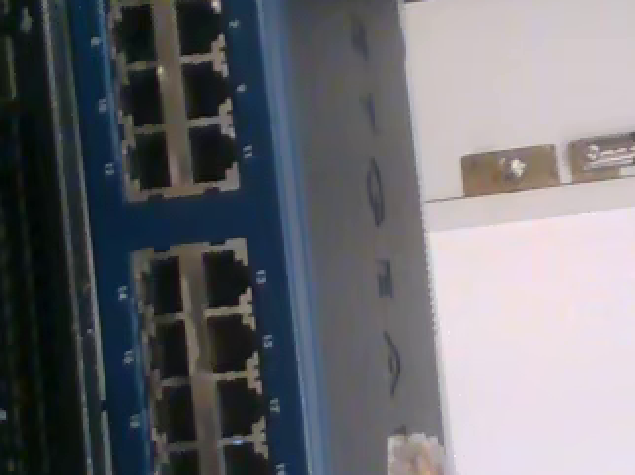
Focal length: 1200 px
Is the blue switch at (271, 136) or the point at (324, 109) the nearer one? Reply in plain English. Weighing the blue switch at (271, 136) against the point at (324, 109) for camera distance, the nearer is the blue switch at (271, 136).
